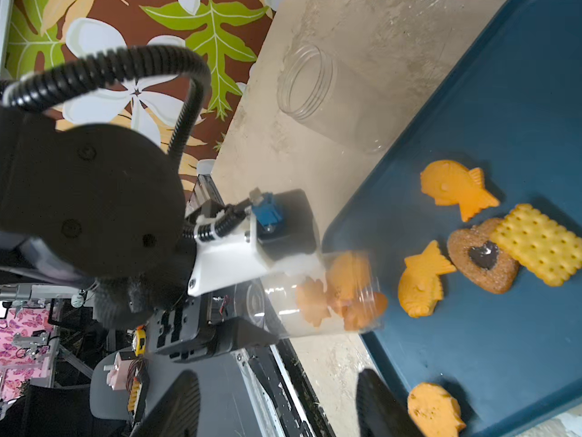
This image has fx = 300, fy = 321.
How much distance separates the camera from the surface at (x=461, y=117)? 11.0 in or so.
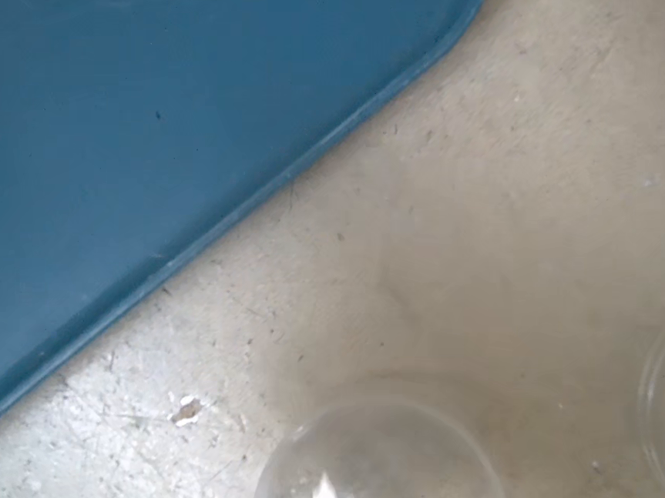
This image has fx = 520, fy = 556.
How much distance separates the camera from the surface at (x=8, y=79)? 5.5 in or so.
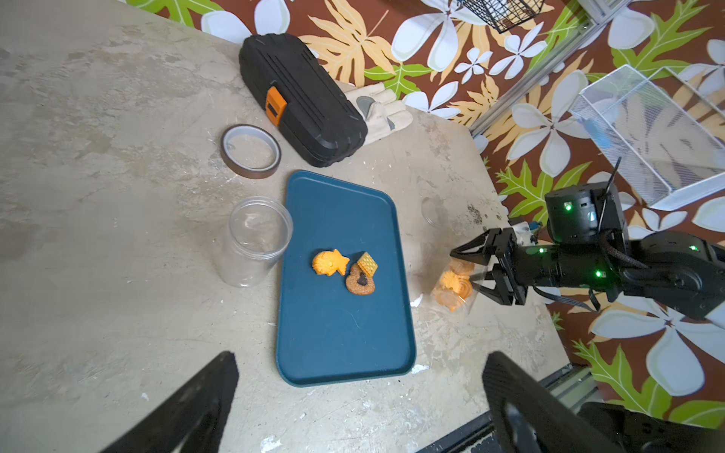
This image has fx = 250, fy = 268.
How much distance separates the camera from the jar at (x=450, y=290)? 17.2 in or so.
